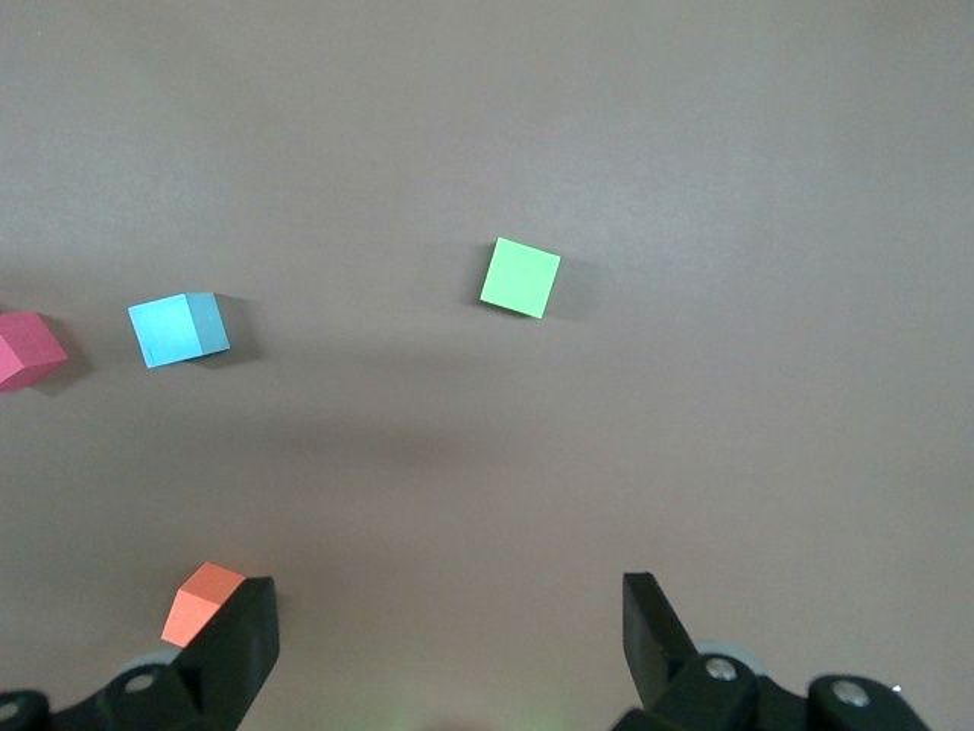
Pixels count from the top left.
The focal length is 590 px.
### How should the TCP move, along its own three axes, to reach the green block located at (521, 277)? Answer in cm.
Should be 4.3 centimetres right, 9.8 centimetres up and 39.7 centimetres forward.

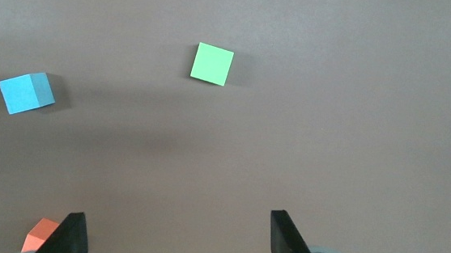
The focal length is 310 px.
### How should the TCP move, along its own three axes, to reach the green block located at (212, 63)? Answer in cm.
Should be 3.5 centimetres right, 8.1 centimetres up and 38.1 centimetres forward.

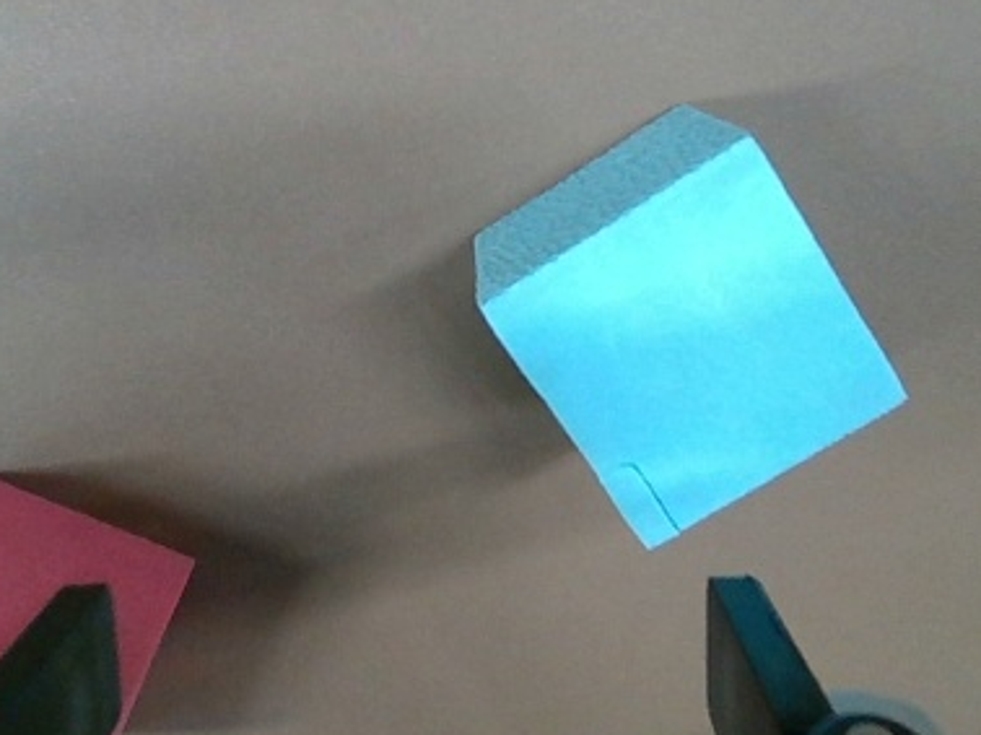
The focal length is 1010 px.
### How should the TCP move, along its own three axes, to reach the light-blue cube located at (683, 357)? Answer in cm.
Should be 4.8 centimetres right, 3.3 centimetres up and 2.5 centimetres forward.

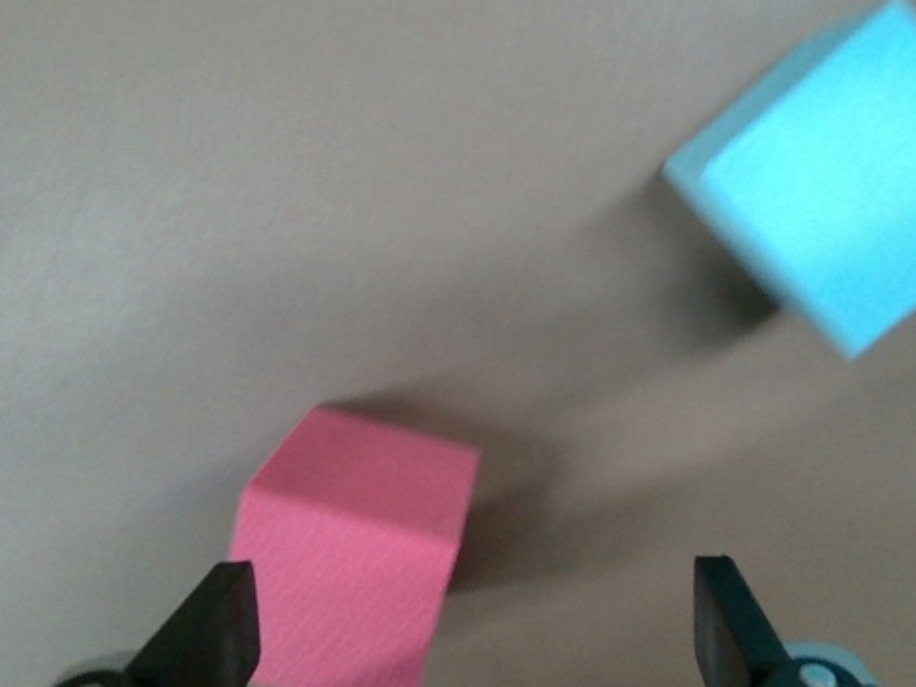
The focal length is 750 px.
### How should the TCP move, along its own three axes, to reach the light-blue cube located at (859, 171)? Answer in cm.
Should be 8.8 centimetres right, 8.8 centimetres up and 1.8 centimetres forward.

